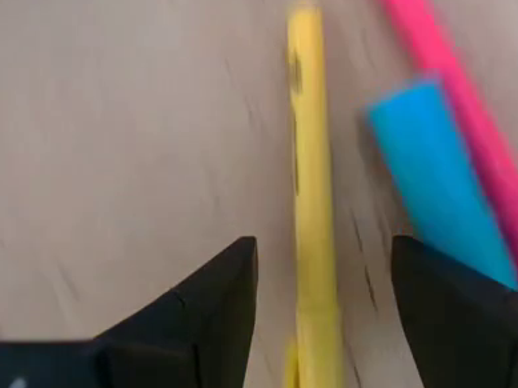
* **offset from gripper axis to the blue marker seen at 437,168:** Right: 2.3 cm, up: 2.6 cm
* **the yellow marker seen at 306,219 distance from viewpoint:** 10.5 cm
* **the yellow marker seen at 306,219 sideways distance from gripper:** Left: 0.6 cm
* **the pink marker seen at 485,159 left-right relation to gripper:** Right
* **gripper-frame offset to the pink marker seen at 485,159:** Right: 3.9 cm, up: 2.5 cm, forward: 0.5 cm
